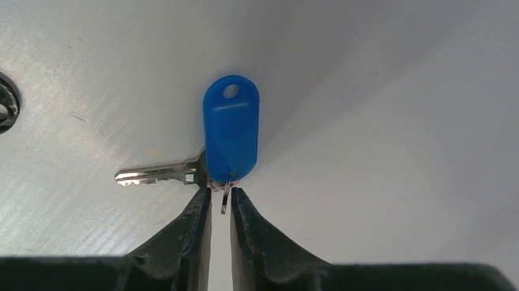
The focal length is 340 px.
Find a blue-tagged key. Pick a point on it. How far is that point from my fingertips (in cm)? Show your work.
Where the fingertips would meet: at (219, 192), depth ≈ 14.9 cm
Blue-tagged key: at (231, 101), depth ≈ 12.6 cm
Forward = object depth - fingertip depth = 12.6 - 14.9 = -2.3 cm
Right of the fingertips ≈ 0.5 cm
Down from the fingertips ≈ -3.6 cm
Total distance = sqrt(forward^2 + right^2 + down^2) = sqrt((-2.3)^2 + 0.5^2 + (-3.6)^2) = 4.3 cm
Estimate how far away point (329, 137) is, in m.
0.157
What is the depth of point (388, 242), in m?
0.242
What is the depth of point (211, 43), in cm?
11.3
